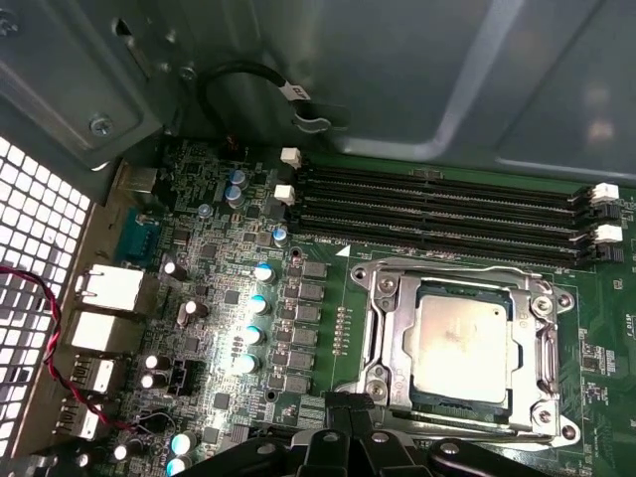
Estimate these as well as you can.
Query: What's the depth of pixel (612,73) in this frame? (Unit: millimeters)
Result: 134
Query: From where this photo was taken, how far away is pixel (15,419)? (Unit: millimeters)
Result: 139
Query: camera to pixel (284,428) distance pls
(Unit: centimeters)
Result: 16.8
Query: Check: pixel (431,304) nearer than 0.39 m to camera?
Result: yes
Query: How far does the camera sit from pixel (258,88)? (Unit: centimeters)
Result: 17.0
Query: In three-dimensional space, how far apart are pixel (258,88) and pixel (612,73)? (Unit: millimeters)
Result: 133
